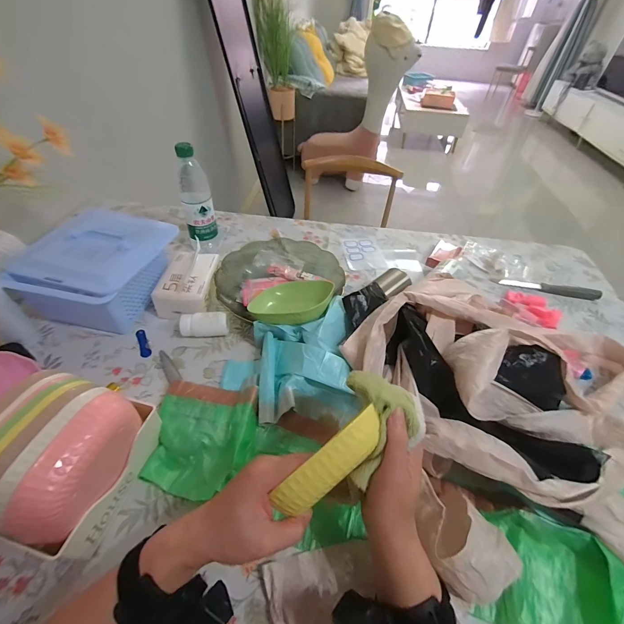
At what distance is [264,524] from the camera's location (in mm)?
265

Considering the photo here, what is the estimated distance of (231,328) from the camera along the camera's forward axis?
0.568 meters

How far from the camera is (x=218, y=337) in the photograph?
557mm

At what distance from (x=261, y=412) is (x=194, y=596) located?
19.5cm

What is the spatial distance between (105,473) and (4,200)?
69.5 centimetres

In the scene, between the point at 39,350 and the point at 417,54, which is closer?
the point at 39,350

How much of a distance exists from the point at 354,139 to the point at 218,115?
3.638 ft

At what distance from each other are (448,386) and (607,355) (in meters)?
0.335

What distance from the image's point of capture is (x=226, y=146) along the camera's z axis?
1.773 meters

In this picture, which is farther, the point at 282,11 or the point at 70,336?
the point at 282,11

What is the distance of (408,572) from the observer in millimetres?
267

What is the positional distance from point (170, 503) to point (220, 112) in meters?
1.796

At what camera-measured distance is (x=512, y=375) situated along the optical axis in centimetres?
42.4

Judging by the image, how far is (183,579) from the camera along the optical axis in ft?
0.874

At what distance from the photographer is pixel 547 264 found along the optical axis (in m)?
0.742

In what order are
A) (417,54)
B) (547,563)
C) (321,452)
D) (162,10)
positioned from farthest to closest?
(417,54)
(162,10)
(547,563)
(321,452)

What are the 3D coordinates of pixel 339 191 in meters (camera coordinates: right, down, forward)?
(0.231, -0.997, 2.567)

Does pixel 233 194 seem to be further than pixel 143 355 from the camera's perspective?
Yes

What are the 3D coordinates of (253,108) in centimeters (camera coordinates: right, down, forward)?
(-32.8, -114.8, 174.0)

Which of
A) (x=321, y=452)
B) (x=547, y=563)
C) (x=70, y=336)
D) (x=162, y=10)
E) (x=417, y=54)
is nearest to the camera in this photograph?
(x=321, y=452)

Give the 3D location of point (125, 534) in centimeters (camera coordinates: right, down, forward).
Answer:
(-21.3, 25.4, 36.3)

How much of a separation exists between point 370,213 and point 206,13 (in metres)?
1.750

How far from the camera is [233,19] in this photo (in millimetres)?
1405
